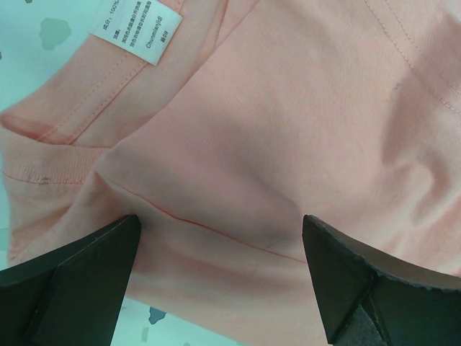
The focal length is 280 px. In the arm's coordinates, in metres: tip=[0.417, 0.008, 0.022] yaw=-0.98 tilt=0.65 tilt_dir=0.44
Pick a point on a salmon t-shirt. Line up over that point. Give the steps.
Salmon t-shirt: at (279, 111)
Spot straight below the gripper: (218, 218)
Offset right in the image ≈ 0.033 m
Offset up in the image ≈ 0.058 m
Image right, in the arm's axes = (cos(yaw), sin(yaw)) = (cos(-0.98), sin(-0.98)) = (0.557, -0.830)
Image up, in the arm's axes = (-sin(yaw), cos(yaw)) = (0.830, 0.557)
Move = offset right × image right + offset up × image up = 0.033 × (0.557, -0.830) + 0.058 × (0.830, 0.557) = (0.067, 0.005) m
Target = tip + move = (0.417, 0.008) + (0.067, 0.005) = (0.484, 0.013) m
Distance to move = √(0.067² + 0.005²) = 0.067 m
Lined up before moving (within 0.02 m)? 0.067 ≥ 0.02, so no
